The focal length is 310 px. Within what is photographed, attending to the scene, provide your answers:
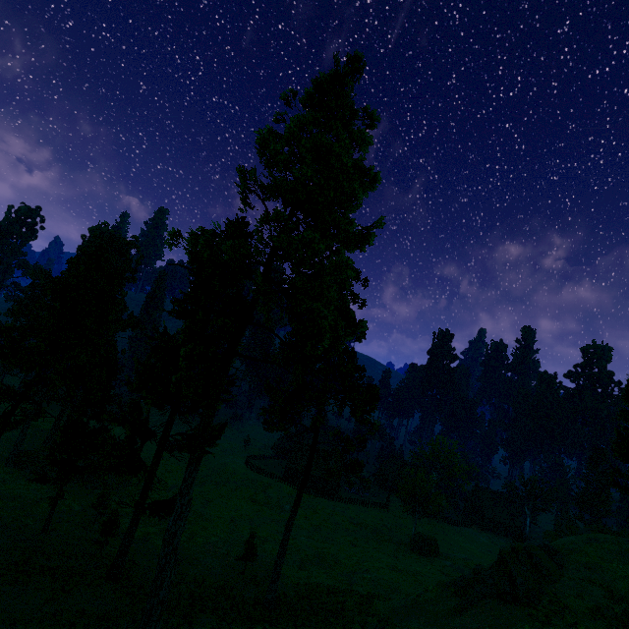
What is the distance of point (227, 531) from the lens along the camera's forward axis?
3922 cm

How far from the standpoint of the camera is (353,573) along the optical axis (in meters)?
34.1

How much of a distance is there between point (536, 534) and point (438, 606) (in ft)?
235

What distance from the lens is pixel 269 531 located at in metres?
41.9

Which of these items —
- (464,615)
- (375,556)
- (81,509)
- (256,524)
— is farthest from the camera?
(256,524)

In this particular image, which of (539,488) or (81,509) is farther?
(539,488)

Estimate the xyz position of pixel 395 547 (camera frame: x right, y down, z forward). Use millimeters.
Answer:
(11457, 32981, 44438)

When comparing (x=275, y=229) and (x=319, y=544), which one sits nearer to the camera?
(x=275, y=229)

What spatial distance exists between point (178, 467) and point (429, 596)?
45437mm

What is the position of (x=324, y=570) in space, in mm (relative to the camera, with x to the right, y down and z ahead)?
(1135, 28161, 34594)

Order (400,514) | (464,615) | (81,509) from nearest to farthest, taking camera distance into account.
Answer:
(464,615) → (81,509) → (400,514)

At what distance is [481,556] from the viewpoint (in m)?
51.3

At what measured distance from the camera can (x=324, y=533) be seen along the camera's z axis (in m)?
46.4

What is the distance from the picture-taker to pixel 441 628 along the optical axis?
24.0m

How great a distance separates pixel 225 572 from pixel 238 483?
25.2m

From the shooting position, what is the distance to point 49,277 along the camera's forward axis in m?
68.4

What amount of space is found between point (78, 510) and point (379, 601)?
1331 inches

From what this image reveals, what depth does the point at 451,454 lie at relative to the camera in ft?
213

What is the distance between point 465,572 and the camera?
37.8m

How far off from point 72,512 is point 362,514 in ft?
143

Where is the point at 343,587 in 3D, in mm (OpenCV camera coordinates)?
(2790, 26246, 30266)

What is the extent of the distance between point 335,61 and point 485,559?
2725 inches

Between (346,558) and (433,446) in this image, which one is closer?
(346,558)
